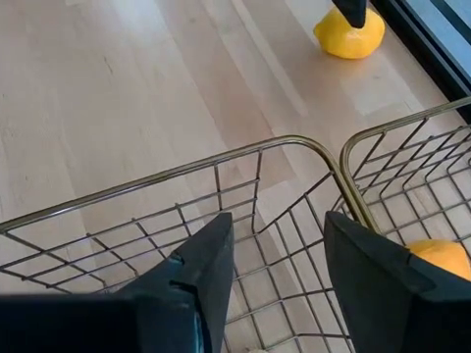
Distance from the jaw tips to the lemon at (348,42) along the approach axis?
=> 0.266 m
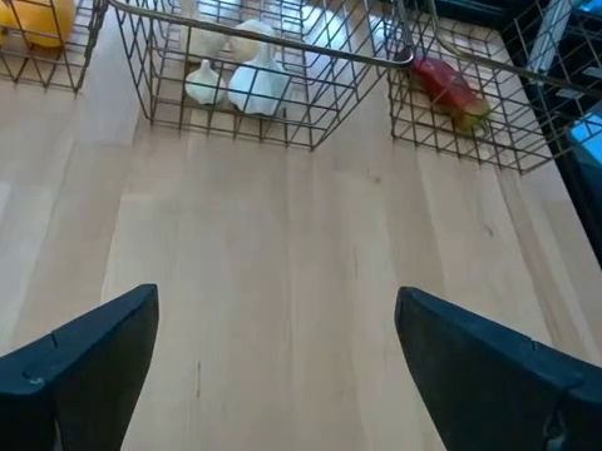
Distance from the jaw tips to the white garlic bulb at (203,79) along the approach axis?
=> 0.297 m
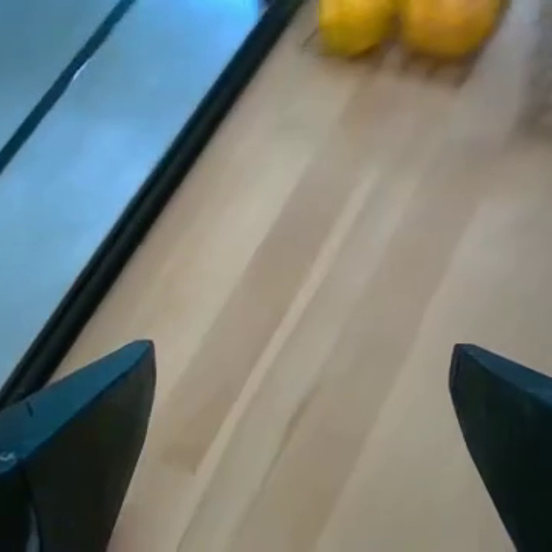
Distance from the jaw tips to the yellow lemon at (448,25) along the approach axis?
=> 0.366 m
